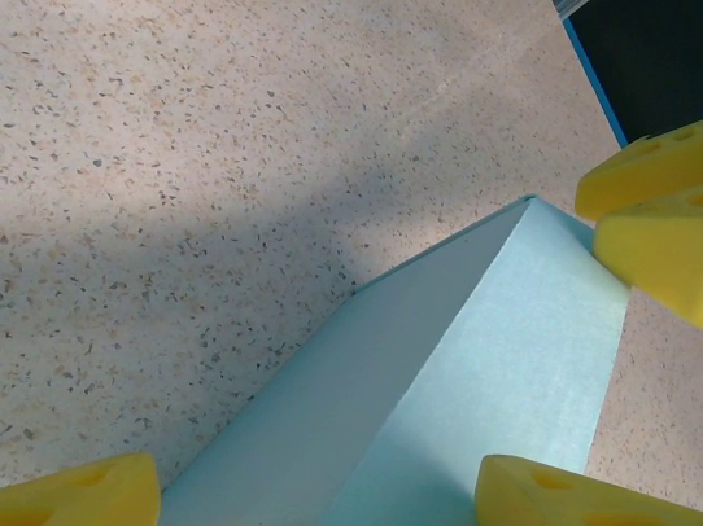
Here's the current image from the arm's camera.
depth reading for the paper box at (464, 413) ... 4.2 inches
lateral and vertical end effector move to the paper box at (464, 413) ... Right 1.2 inches, then up 0.1 inches
